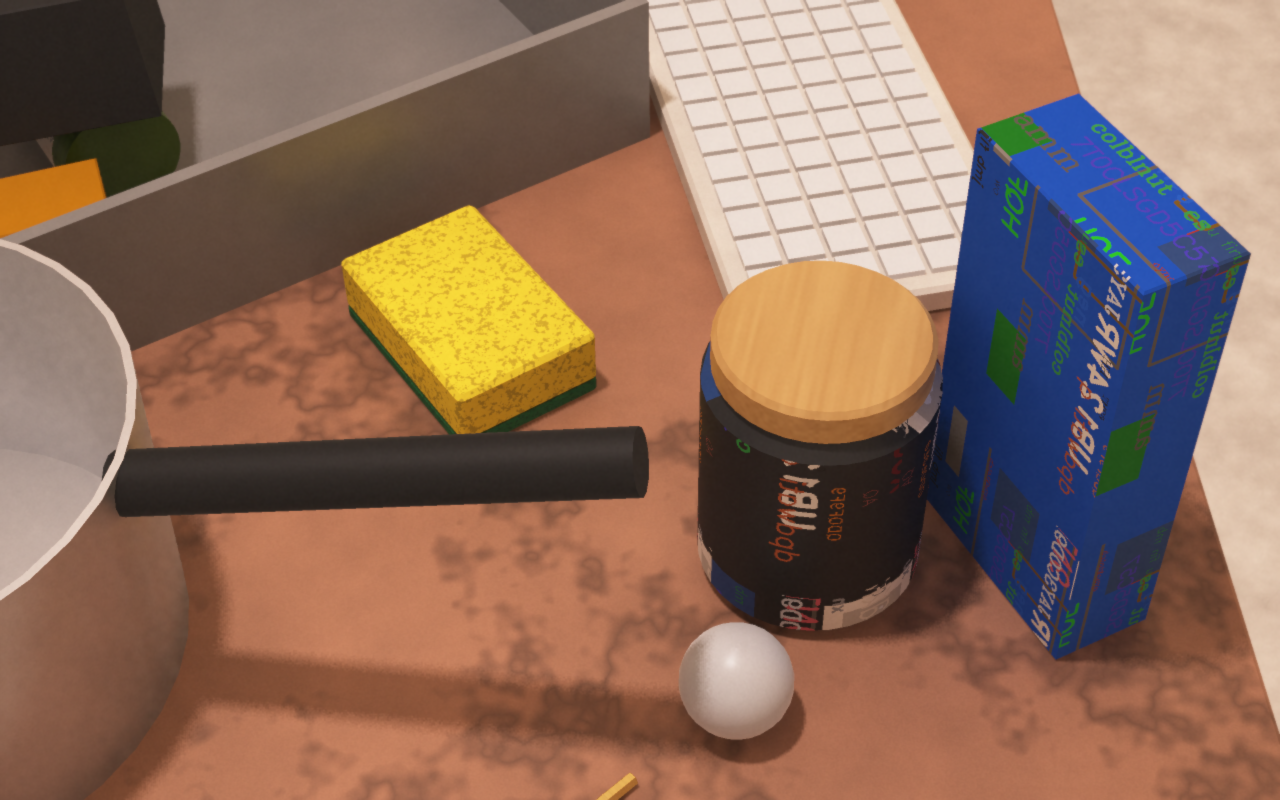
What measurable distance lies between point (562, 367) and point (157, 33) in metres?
0.245

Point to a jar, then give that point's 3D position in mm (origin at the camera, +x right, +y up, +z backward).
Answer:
(816, 443), at (58, -14, -645)

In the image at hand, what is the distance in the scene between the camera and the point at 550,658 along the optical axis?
2.329 feet

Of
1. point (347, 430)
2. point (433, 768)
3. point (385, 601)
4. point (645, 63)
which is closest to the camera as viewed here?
point (433, 768)

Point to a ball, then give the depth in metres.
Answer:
(736, 680), 0.658 metres

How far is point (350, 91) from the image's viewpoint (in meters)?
0.934

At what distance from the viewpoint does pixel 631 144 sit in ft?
2.982

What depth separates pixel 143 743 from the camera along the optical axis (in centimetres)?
68.7

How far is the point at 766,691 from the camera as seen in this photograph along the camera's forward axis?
661 millimetres

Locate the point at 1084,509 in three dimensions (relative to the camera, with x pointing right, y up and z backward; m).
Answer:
(0.147, -0.036, -0.651)

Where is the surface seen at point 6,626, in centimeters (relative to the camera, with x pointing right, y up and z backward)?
(-19.0, -6.8, -59.3)

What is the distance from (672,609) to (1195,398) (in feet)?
0.675

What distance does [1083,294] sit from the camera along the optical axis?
0.606 metres

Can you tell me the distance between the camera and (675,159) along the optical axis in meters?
0.893

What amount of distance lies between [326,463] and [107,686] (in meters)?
0.119

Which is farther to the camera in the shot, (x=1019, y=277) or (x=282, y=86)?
(x=282, y=86)

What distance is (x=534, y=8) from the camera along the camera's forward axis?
0.950 meters

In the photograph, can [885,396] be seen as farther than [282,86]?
No

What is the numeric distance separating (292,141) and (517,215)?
0.390ft
